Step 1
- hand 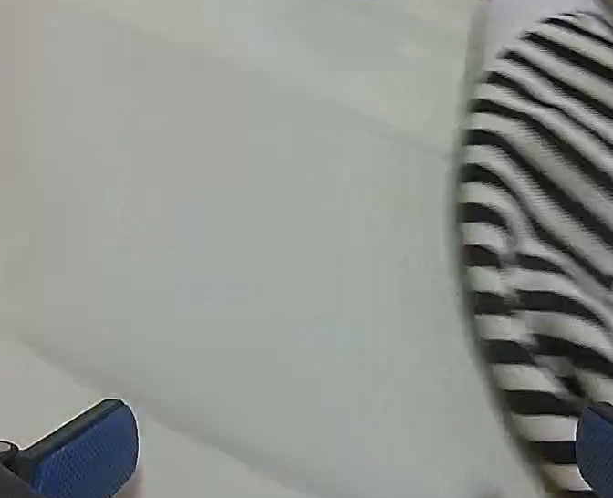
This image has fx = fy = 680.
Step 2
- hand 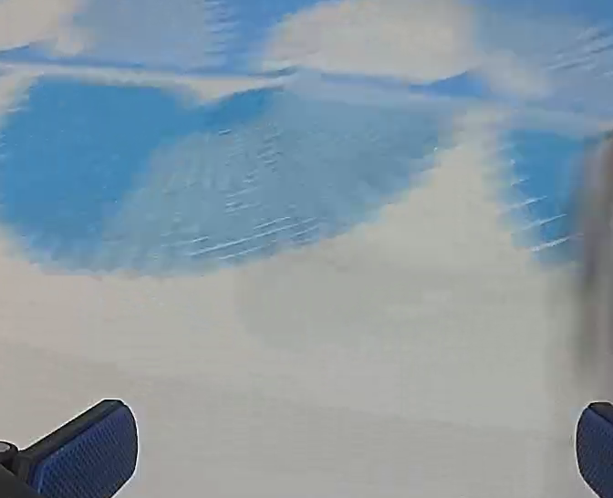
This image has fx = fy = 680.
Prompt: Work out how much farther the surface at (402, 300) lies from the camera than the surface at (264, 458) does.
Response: 4.5 centimeters

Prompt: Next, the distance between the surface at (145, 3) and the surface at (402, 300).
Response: 33.2 centimeters

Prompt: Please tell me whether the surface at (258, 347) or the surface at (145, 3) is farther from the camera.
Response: The surface at (145, 3)

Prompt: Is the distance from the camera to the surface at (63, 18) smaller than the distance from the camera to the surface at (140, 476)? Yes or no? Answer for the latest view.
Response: No

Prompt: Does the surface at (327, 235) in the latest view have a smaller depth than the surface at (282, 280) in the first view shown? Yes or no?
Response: No

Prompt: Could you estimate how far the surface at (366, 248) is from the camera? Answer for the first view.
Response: 21.5 centimeters

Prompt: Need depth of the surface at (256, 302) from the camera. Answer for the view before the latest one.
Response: 19.8 centimeters

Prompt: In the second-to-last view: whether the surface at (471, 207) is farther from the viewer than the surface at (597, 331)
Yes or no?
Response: Yes

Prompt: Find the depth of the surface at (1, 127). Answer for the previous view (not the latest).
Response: 22.2 centimeters

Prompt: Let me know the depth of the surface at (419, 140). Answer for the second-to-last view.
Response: 24.8 centimeters

